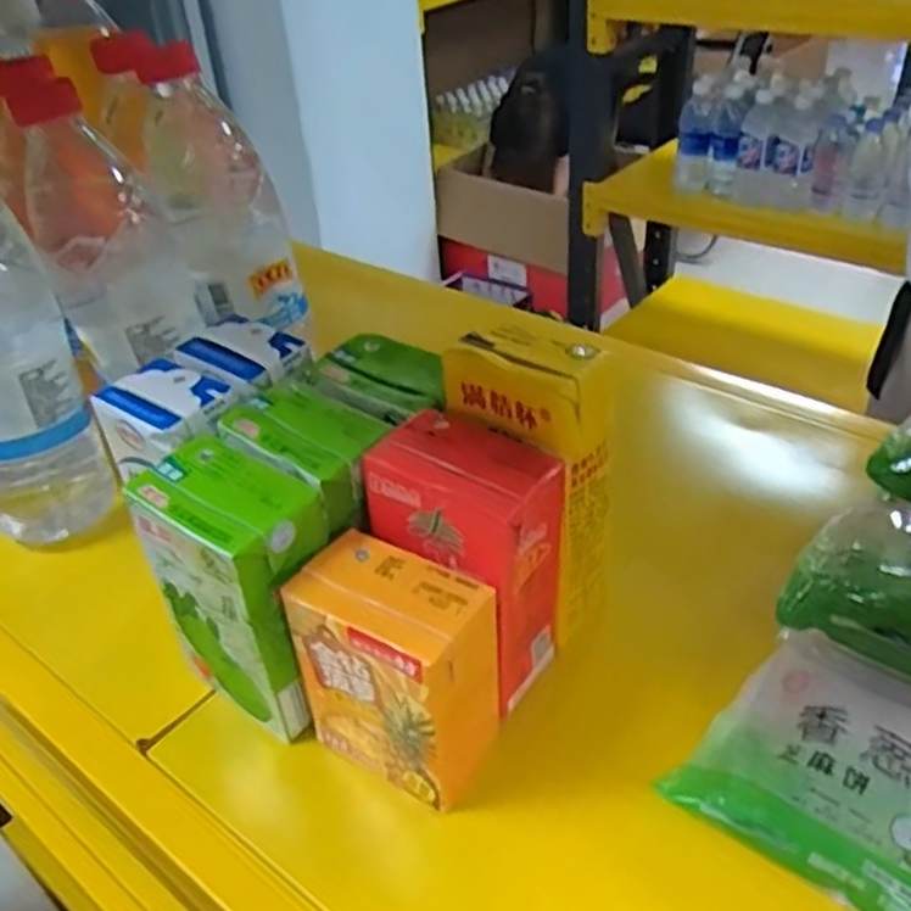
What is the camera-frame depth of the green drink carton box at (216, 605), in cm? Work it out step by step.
Opposite edges: (185, 442), (305, 731)
Physical span across the view ≈ 12.5 cm
Apparent span = sqrt((305 - 185)^2 + (731 - 442)^2) = 313 px
Focal length ≈ 870 px
Distance = focal length * physical span / apparent span = 870 * 12.5 / 313 = 34.7 cm
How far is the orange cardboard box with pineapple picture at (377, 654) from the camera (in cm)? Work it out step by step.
Opposite edges: (350, 531), (446, 811)
Physical span across the view ≈ 11.0 cm
Apparent span = sqrt((446 - 350)^2 + (811 - 531)^2) = 296 px
Distance = focal length * physical span / apparent span = 870 * 11.0 / 296 = 32.3 cm
